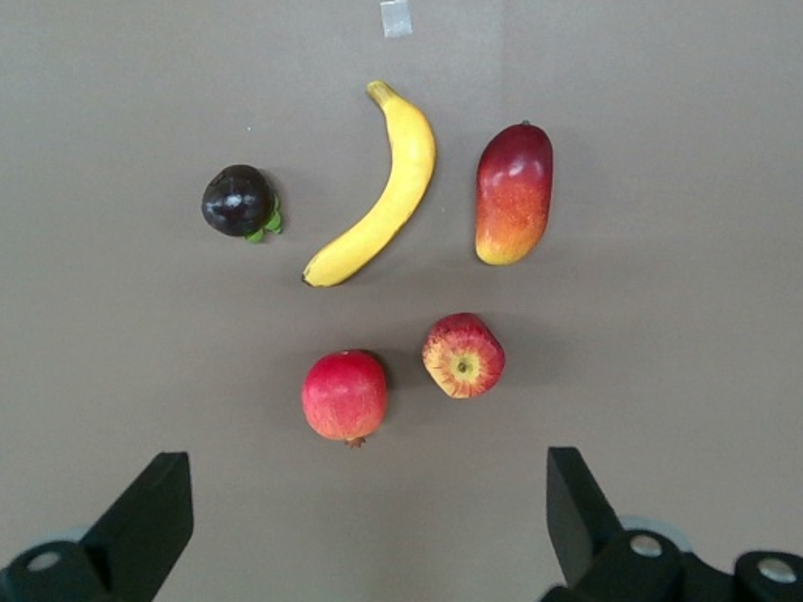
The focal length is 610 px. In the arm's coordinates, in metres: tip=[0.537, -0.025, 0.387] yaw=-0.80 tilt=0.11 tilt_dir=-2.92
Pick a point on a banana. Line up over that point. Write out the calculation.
Banana: at (352, 251)
Spot straight below the gripper: (423, 226)
Offset right in the picture ≈ -0.061 m
Offset up in the picture ≈ -0.016 m
Picture right, in the arm's axes = (cos(yaw), sin(yaw)) = (cos(-0.80), sin(-0.80)) = (0.697, -0.717)
Picture up, in the arm's axes = (-sin(yaw), cos(yaw)) = (0.717, 0.697)
Move = offset right × picture right + offset up × picture up = -0.061 × (0.697, -0.717) + (-0.016) × (0.717, 0.697) = (-0.054, 0.033) m
Goal = tip + move = (0.537, -0.025) + (-0.054, 0.033) = (0.483, 0.008) m
Distance to move = √((-0.054)² + 0.033²) = 0.063 m
Lined up to begin with (within 0.02 m)? 0.063 ≥ 0.02, so no
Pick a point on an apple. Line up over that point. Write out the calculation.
Apple: at (462, 353)
Spot straight below the gripper: (423, 226)
Offset right in the picture ≈ 0.034 m
Offset up in the picture ≈ -0.100 m
Picture right, in the arm's axes = (cos(yaw), sin(yaw)) = (cos(-0.80), sin(-0.80)) = (0.697, -0.717)
Picture up, in the arm's axes = (-sin(yaw), cos(yaw)) = (0.717, 0.697)
Move = offset right × picture right + offset up × picture up = 0.034 × (0.697, -0.717) + (-0.100) × (0.717, 0.697) = (-0.048, -0.094) m
Goal = tip + move = (0.537, -0.025) + (-0.048, -0.094) = (0.489, -0.119) m
Distance to move = √((-0.048)² + (-0.094)²) = 0.106 m
Lined up to begin with (within 0.02 m)? 0.106 ≥ 0.02, so no
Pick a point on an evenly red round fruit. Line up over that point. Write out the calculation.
Evenly red round fruit: at (346, 395)
Spot straight below the gripper: (423, 226)
Offset right in the picture ≈ -0.067 m
Offset up in the picture ≈ -0.137 m
Picture right, in the arm's axes = (cos(yaw), sin(yaw)) = (cos(-0.80), sin(-0.80)) = (0.697, -0.717)
Picture up, in the arm's axes = (-sin(yaw), cos(yaw)) = (0.717, 0.697)
Move = offset right × picture right + offset up × picture up = -0.067 × (0.697, -0.717) + (-0.137) × (0.717, 0.697) = (-0.145, -0.047) m
Goal = tip + move = (0.537, -0.025) + (-0.145, -0.047) = (0.392, -0.072) m
Distance to move = √((-0.145)² + (-0.047)²) = 0.152 m
Lined up to begin with (within 0.02 m)? 0.152 ≥ 0.02, so no
